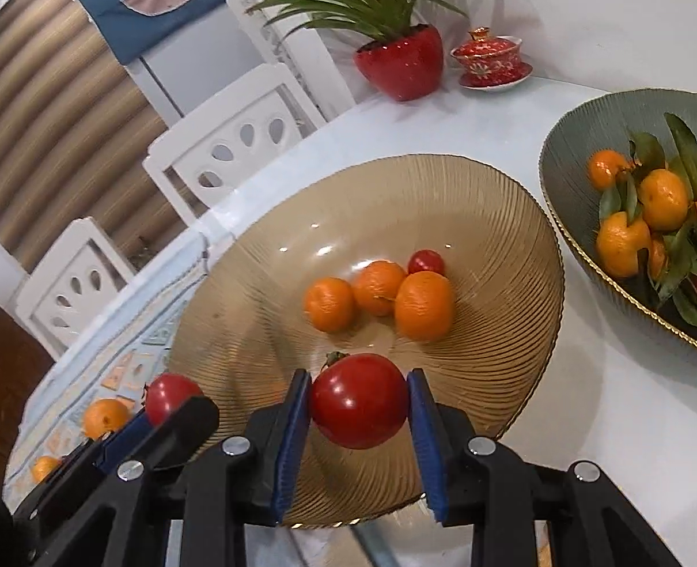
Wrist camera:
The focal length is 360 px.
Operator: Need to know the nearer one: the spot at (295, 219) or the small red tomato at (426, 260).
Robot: The small red tomato at (426, 260)
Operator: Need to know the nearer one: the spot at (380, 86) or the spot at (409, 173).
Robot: The spot at (409, 173)
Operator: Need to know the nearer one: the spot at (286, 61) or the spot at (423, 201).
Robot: The spot at (423, 201)
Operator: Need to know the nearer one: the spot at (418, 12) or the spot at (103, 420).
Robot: The spot at (103, 420)
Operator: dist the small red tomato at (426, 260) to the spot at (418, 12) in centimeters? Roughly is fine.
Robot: Roughly 60 cm
